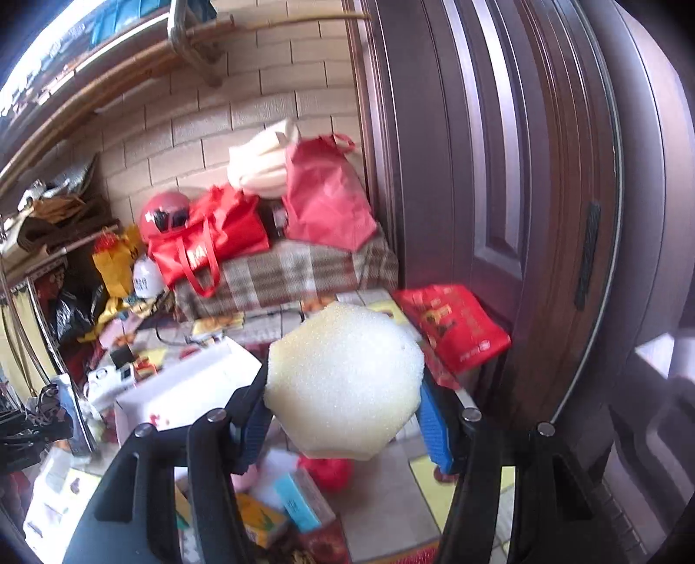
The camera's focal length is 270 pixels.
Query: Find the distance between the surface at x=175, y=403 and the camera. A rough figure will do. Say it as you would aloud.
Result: forty-one centimetres
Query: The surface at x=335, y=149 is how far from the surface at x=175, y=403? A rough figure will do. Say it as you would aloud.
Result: eighty-six centimetres
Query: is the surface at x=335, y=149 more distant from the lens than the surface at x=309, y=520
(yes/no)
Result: yes
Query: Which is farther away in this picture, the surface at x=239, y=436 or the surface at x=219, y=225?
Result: the surface at x=219, y=225
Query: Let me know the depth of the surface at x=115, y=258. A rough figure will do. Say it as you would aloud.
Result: seventy-four centimetres
